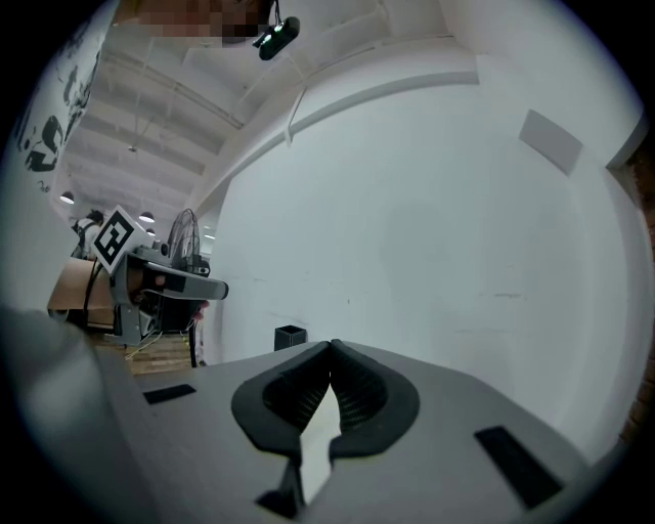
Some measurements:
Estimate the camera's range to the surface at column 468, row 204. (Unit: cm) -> Around 37.2 centimeters.
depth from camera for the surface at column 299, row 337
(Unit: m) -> It's 0.558 meters away.
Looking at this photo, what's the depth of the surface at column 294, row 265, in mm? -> Its depth is about 703 millimeters.
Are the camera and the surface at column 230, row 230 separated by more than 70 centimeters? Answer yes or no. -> yes
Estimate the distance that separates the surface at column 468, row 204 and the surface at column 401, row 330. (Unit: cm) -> The distance is about 44.7 centimeters.
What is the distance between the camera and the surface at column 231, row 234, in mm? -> 1194 millimeters from the camera.
